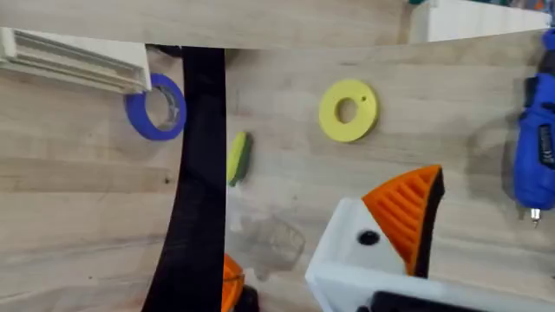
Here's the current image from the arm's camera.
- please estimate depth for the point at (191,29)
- About 17.6 inches.
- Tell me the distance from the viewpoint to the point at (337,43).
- About 18.5 inches.
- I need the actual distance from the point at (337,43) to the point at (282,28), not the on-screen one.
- About 3.4 inches.
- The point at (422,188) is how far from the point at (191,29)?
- About 15.5 inches.
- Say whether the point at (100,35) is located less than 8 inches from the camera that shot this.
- No.
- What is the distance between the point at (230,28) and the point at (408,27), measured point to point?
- About 10.6 inches.
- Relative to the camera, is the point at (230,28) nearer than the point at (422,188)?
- No.
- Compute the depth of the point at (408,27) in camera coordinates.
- About 19.0 inches.
